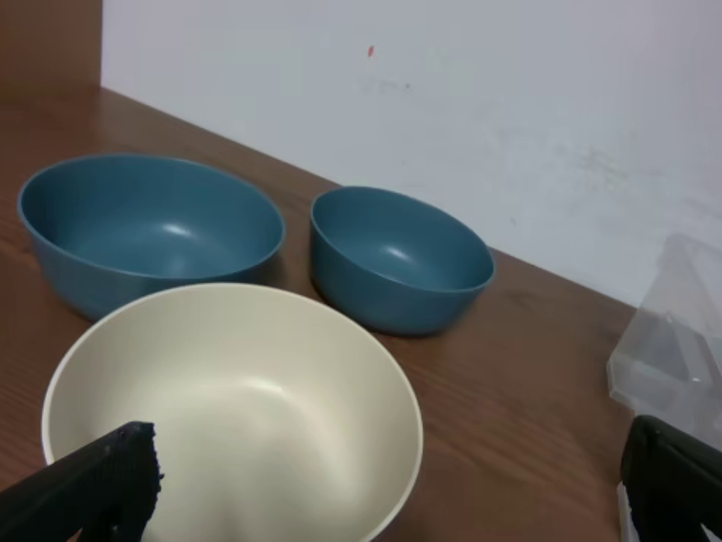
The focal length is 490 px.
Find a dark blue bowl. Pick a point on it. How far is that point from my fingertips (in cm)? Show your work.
Where the fingertips would meet: pixel (376, 445), depth: about 9.5 cm
Dark blue bowl: pixel (402, 264), depth: about 49.2 cm
Forward = object depth - fingertip depth = 49.2 - 9.5 = 39.7 cm
Right of the fingertips: about 2.2 cm
Down from the fingertips: about -4.2 cm
Total distance = sqrt(forward^2 + right^2 + down^2) = sqrt(39.7^2 + 2.2^2 + (-4.2)^2) = 40.0 cm
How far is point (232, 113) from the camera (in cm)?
62.3
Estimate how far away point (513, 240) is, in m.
0.600
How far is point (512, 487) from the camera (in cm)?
31.4
